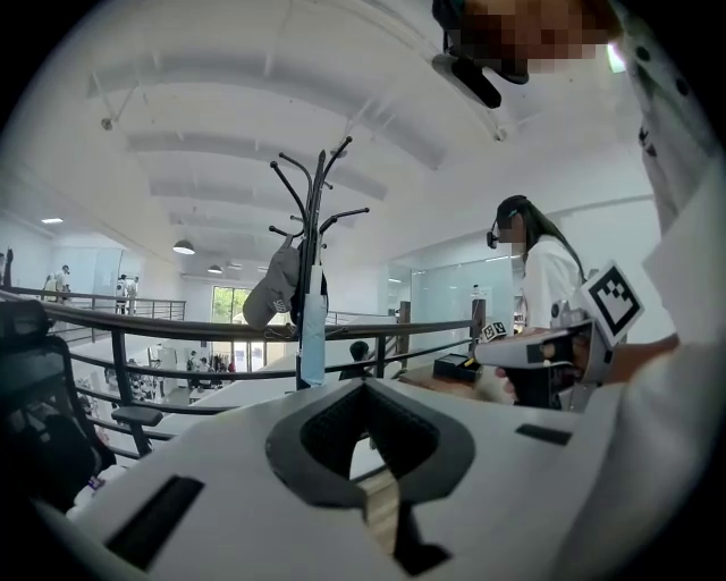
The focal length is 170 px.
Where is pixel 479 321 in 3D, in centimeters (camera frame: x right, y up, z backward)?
(147.7, -36.3, -192.1)

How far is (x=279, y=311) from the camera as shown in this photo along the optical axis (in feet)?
1.58

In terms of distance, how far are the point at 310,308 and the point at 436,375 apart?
909 millimetres

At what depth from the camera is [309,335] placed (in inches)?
18.32

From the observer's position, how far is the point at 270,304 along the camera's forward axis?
470 mm

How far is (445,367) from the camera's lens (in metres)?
0.94

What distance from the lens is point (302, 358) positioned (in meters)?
0.46

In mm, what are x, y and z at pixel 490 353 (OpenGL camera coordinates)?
(137, -65, -154)

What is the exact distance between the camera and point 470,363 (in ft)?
3.05

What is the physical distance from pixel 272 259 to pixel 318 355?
31.2cm

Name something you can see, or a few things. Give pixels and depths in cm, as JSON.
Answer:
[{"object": "cap", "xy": [272, 292], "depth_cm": 46.4}, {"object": "umbrella", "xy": [313, 330], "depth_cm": 47.0}, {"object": "stand", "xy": [313, 207], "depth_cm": 55.0}]

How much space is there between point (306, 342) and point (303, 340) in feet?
0.04

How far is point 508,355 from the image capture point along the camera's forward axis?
138mm

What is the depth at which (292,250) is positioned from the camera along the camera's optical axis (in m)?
0.51
